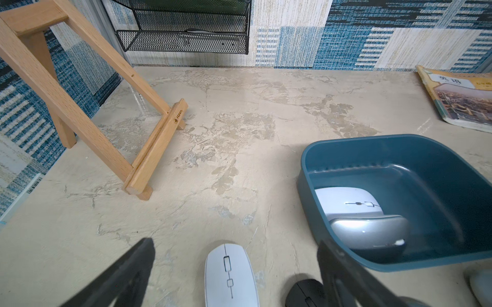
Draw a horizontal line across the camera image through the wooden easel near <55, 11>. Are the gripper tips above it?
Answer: No.
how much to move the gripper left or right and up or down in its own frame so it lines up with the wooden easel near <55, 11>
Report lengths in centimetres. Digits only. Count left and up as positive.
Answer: +21, +13
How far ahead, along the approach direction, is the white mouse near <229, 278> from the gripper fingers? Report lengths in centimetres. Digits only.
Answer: 5
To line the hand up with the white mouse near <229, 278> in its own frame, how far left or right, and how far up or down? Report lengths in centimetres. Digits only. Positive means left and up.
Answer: +1, -12
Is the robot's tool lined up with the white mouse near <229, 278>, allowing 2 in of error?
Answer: No.
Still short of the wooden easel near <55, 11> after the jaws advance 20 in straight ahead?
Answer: No.
